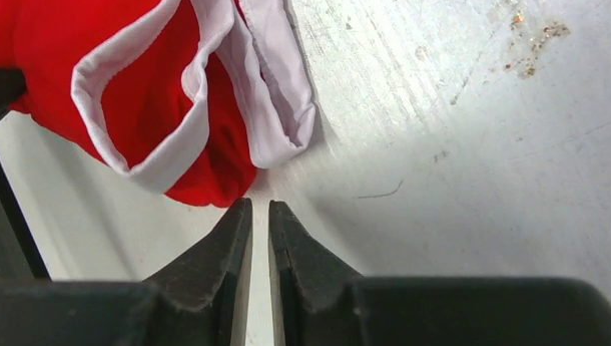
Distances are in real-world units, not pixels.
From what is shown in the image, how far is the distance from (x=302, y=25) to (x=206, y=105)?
43 mm

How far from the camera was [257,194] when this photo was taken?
0.584 ft

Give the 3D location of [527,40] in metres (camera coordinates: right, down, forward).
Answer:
(0.056, -0.034, 0.114)

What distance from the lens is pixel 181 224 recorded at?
212 millimetres

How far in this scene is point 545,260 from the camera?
0.415ft

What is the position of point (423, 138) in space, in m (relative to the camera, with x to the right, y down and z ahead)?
(0.035, -0.010, 0.135)

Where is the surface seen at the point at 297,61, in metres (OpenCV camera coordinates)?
(-0.003, -0.038, 0.148)

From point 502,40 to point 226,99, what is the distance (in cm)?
8.9

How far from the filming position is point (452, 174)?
13.4 centimetres

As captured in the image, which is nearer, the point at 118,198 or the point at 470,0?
the point at 470,0

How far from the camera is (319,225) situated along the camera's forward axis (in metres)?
0.166

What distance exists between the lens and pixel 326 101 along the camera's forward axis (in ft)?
0.492

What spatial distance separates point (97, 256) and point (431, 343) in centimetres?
28.0

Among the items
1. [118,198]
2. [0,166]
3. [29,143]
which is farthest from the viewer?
[0,166]

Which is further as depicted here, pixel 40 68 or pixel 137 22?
pixel 40 68

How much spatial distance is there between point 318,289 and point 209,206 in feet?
0.425

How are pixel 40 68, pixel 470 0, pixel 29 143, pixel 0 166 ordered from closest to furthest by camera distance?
1. pixel 470 0
2. pixel 40 68
3. pixel 29 143
4. pixel 0 166

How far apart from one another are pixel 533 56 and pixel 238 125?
9.4 centimetres

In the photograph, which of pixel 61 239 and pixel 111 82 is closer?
pixel 111 82

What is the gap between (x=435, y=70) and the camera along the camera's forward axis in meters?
0.128

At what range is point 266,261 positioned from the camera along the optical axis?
0.611 ft

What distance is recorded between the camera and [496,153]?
4.94 inches

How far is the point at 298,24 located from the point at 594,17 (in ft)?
0.271
